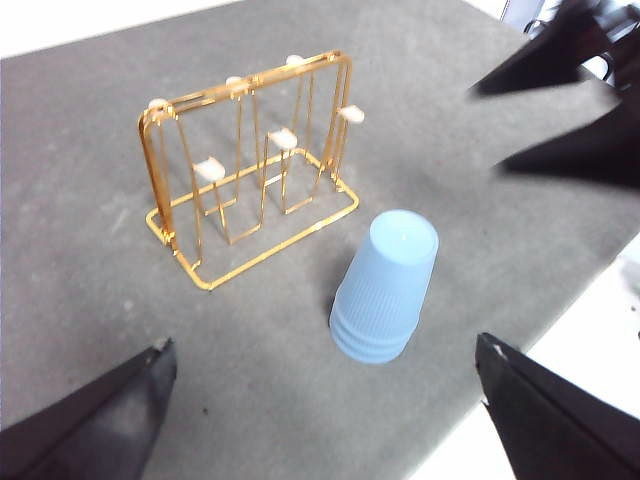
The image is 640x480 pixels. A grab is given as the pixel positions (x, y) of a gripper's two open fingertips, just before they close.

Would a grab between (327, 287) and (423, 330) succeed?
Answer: No

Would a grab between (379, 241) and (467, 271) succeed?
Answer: No

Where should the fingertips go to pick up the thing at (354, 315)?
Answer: [[346, 247], [439, 285]]

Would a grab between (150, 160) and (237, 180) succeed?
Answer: No

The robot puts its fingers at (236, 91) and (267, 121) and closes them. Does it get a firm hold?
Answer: Yes

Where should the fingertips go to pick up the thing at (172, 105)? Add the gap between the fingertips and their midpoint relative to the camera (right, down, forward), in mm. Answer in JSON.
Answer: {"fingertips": [[247, 96], [267, 114]], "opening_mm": 34, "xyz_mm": [-69, -133, 448]}

